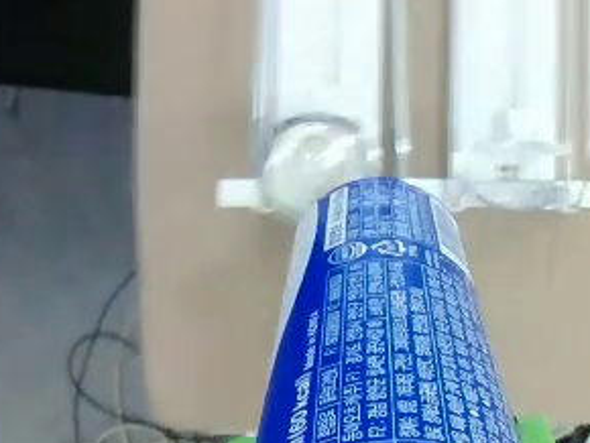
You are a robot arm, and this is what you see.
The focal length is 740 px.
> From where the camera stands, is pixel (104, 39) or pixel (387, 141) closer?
Pixel (387, 141)
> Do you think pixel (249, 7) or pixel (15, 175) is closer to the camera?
Pixel (249, 7)
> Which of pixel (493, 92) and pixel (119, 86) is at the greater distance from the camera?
Pixel (119, 86)
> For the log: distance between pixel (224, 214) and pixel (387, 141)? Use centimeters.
11.6 cm
